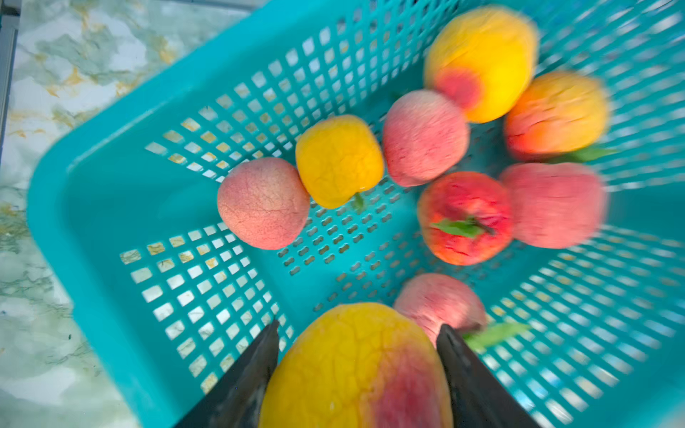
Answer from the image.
### Which way in the image, up or down, should the robot move the large pink peach at (262, 199) to put it at the pink-red peach at (436, 299)?
down

### I need the large pink peach at (262, 199) at the red peach at (557, 193). Do I move it left or right in the picture?
right

### Assuming the camera doesn't move, which way should the teal basket at (177, 293) be pushed sideways so it sits in the horizontal centre of the image?
right

### Is the large pink peach at (262, 199) small enough across to fit between gripper fingers set to 7 cm?
yes

### Please say whether the large pink peach at (262, 199) appears left or right of the pink-red peach at (436, 299) in the photo.
left

### In this photo, would you say the teal basket at (177, 293) is down or up from the red peach at (557, 193)?
down

